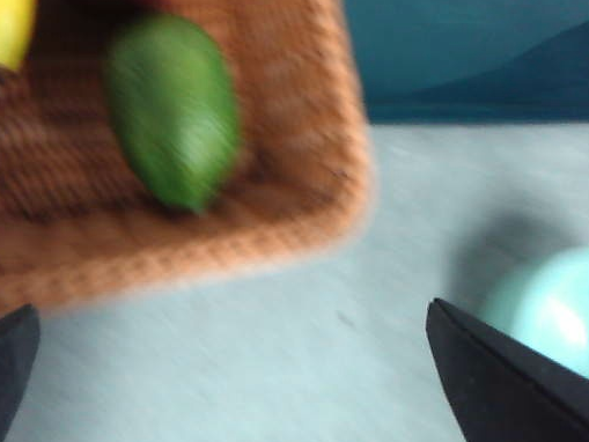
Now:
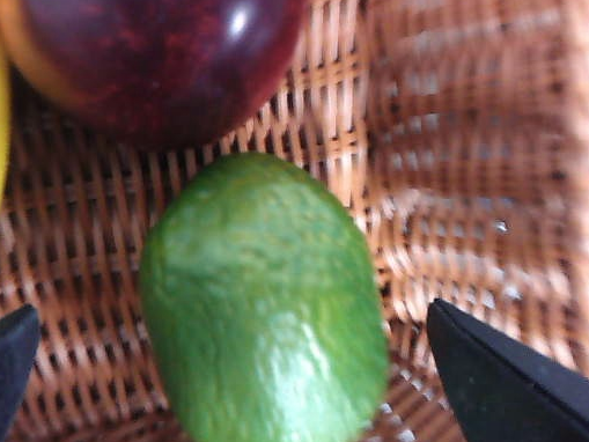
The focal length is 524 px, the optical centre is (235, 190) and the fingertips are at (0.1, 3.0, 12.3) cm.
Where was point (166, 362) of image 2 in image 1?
[118, 111]
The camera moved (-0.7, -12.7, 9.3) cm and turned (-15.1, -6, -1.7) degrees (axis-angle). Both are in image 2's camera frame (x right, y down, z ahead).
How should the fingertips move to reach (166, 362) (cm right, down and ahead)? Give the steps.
Match in image 1: (118, 111)
Lens distortion: small
Without the rotation = (118, 111) rotated by (15.1, 6, 1.7) degrees = (173, -40)
Disparity in y = -40 - 362 = -402 px
Pixels from centre = -40 - 190 = -230 px
Depth = (focal length * move down - pixels from centre * move ahead) / disparity = (524 * (-12.7) - (-230) * 9.3) / (-402) = (-6654.8 - (-2139)) / (-402) = -4515.8 / (-402) = 11.2 cm
Right of the camera = (x - centre x) * depth / focal length = (166 - 235) * 11.2 / 524 = -1.5 cm
Down from the camera = (y - centre y) * depth / focal length = (362 - 190) * 11.2 / 524 = 3.7 cm
Offset = (right, down, depth) - fingertips = (-1.5, 3.7, 11.2) - (0.1, 3.0, 12.3) = (-1.6, 0.7, -1.1) cm
Between the fingers? yes
